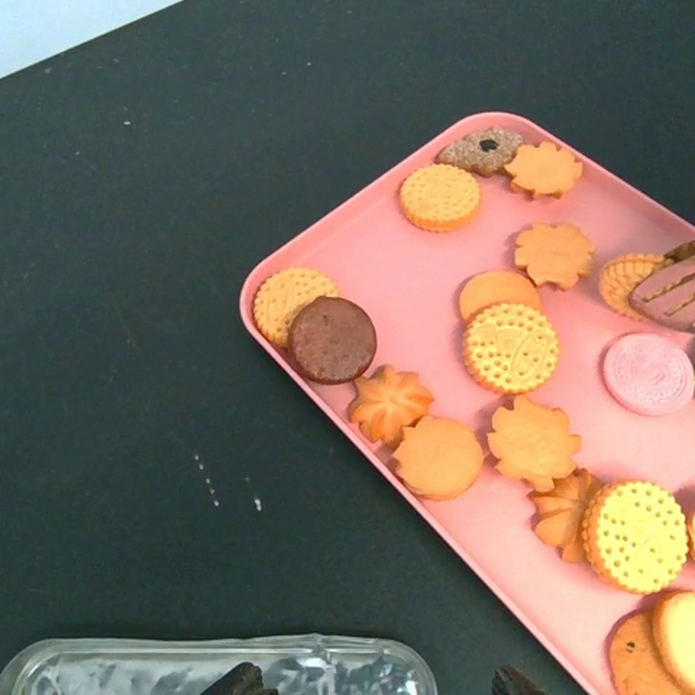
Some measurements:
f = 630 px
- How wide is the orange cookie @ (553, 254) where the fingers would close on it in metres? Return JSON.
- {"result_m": 0.041}
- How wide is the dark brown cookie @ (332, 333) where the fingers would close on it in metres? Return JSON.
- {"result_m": 0.044}
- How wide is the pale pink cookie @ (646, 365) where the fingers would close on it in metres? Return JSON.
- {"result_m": 0.044}
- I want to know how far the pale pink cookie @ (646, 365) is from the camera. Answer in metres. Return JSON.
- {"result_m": 0.313}
